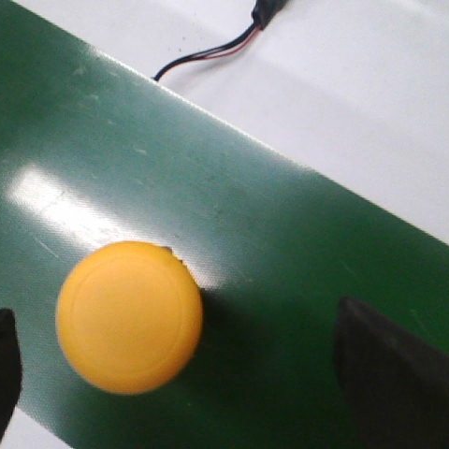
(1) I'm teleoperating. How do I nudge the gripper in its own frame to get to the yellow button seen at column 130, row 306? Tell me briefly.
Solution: About 0.5 inches left, 0.3 inches up and 0.2 inches forward.
